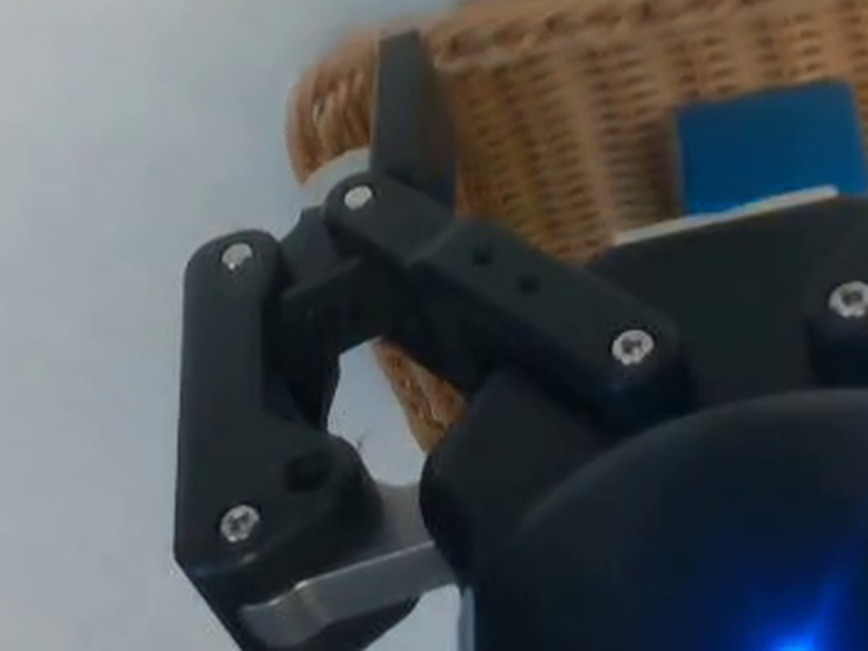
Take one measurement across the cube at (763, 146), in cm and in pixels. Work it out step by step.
True size ≈ 5.0 cm
Edges: (677, 158), (861, 134)
Size in pixels = sqrt((861 - 677)^2 + (158 - 134)^2) = 186 px
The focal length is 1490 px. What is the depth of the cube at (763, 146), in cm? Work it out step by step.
Distance from the camera = focal length * true size / size in pixels = 1490 * 5.0 / 186 = 40.1 cm
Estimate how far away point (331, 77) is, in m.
0.381
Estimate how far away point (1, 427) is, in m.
0.573
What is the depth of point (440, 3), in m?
0.437
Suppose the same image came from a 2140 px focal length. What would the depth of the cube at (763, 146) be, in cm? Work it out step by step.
Distance from the camera = focal length * true size / size in pixels = 2140 * 5.0 / 186 = 57.5 cm
